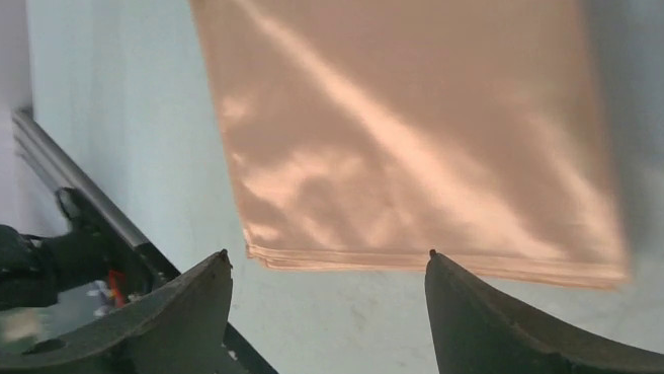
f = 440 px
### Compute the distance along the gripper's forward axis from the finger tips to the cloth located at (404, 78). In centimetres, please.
Still 11.4 cm.

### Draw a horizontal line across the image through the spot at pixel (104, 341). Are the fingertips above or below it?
The fingertips appear above the spot at pixel (104, 341) in the image.

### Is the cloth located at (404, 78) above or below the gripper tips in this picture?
In the picture, the cloth located at (404, 78) is above the gripper tips.

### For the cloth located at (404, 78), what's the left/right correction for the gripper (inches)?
Roughly 1.6 in right.

